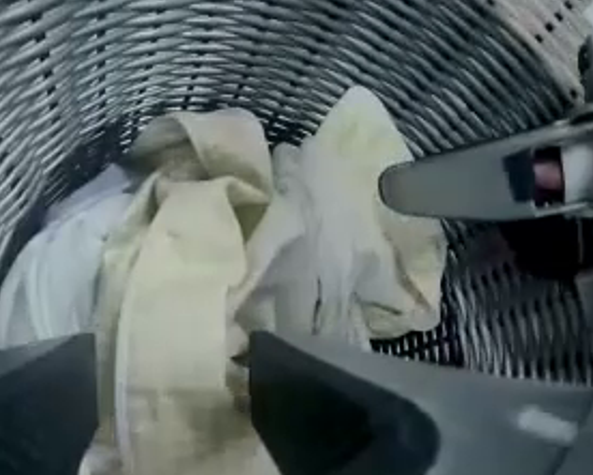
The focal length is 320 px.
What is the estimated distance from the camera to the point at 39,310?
0.401 feet

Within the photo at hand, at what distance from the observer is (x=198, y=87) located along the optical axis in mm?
205

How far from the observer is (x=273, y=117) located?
246 millimetres

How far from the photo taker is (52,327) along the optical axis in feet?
0.411

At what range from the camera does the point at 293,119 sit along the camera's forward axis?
0.249 meters
